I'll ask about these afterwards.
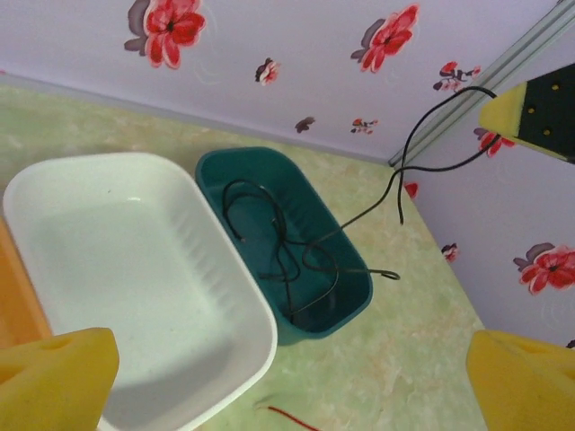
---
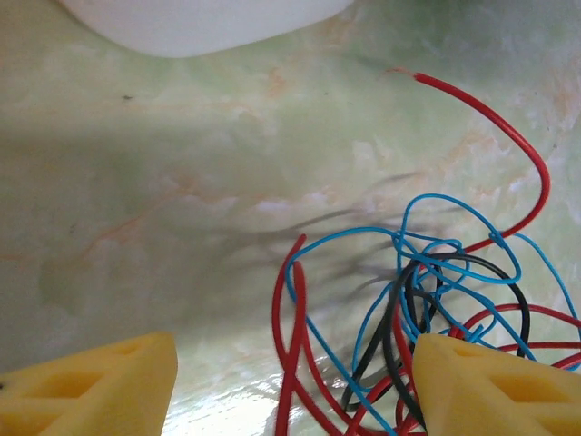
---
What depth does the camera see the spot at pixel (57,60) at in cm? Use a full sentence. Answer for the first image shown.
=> The distance from the camera to the spot at pixel (57,60) is 42.7cm.
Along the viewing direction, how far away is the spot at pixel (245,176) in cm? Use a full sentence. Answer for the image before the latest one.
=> The photo places the spot at pixel (245,176) at a depth of 49.1cm.
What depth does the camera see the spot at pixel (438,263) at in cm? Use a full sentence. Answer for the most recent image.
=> From the lens, the spot at pixel (438,263) is about 17.6cm away.
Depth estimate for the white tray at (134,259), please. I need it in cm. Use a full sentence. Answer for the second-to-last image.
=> From the lens, the white tray at (134,259) is about 35.2cm away.
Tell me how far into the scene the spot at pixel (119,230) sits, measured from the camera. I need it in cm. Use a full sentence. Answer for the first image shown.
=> The z-distance from the camera to the spot at pixel (119,230) is 36.1cm.
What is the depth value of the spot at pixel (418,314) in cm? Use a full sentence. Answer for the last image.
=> The camera sees the spot at pixel (418,314) at a depth of 18.6cm.
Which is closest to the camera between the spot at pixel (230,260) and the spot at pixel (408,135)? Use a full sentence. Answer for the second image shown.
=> Out of the spot at pixel (230,260) and the spot at pixel (408,135), closest to the camera is the spot at pixel (230,260).
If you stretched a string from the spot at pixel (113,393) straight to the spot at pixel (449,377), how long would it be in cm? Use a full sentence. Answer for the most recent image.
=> In the real scene, the spot at pixel (113,393) and the spot at pixel (449,377) are separated by 6.7cm, point to point.
